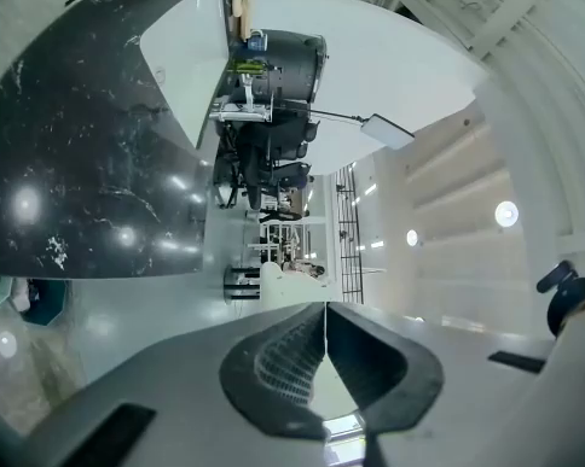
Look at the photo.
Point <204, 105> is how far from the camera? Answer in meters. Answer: ~0.43 m
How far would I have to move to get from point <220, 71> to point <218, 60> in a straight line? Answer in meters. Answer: ~0.04 m
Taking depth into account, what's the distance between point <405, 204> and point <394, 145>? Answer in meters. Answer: ~5.39 m
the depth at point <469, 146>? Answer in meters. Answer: ~3.20 m
